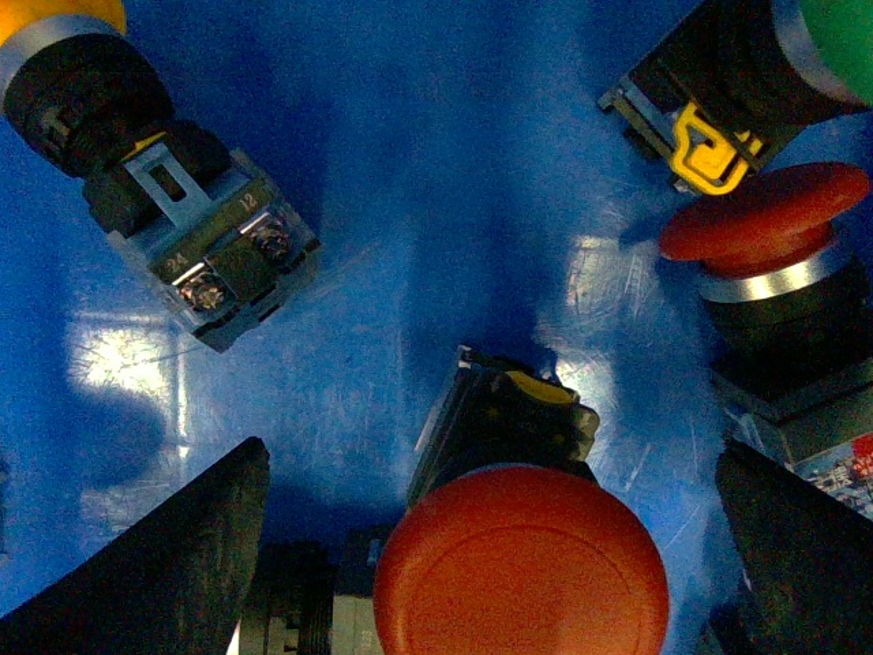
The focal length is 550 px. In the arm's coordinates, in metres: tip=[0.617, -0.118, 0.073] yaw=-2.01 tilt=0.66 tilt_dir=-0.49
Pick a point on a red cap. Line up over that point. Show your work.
Red cap: pixel (521, 565)
Where the gripper would land: (484, 449)
Gap right in the image ≈ 0.000 m
Gap up in the image ≈ -0.011 m
Image right, in the arm's axes = (cos(yaw), sin(yaw)) = (cos(-2.01), sin(-2.01)) = (-0.425, -0.905)
Image up, in the arm's axes = (-sin(yaw), cos(yaw)) = (0.905, -0.425)
Move = gap right · image right + gap up · image up = 0.000 · (-0.425, -0.905) + (-0.011) · (0.905, -0.425) = (-0.010, 0.005) m
Goal = tip + move = (0.617, -0.118) + (-0.010, 0.005) = (0.607, -0.113) m
Length of the move = √((-0.010)² + 0.005²) = 0.011 m
Lined up before moving (within 0.02 m)? 0.011 < 0.02, so yes
